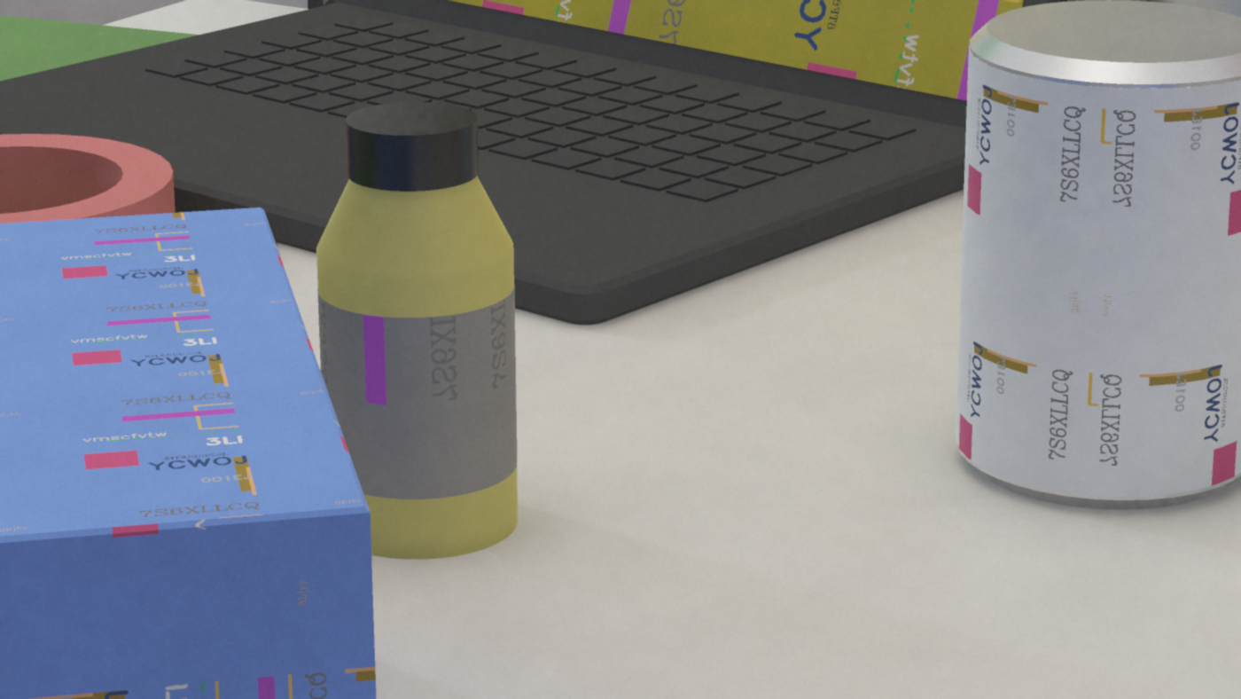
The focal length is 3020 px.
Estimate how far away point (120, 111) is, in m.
1.041
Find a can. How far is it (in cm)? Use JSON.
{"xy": [1103, 254], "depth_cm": 70.2}
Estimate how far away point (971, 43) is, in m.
0.725
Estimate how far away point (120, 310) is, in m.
0.570
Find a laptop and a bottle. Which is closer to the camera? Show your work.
Laptop: at (572, 123), depth ≈ 102.3 cm
Bottle: at (422, 333), depth ≈ 68.1 cm
Depths: 68.1 < 102.3
Closer to the camera: bottle
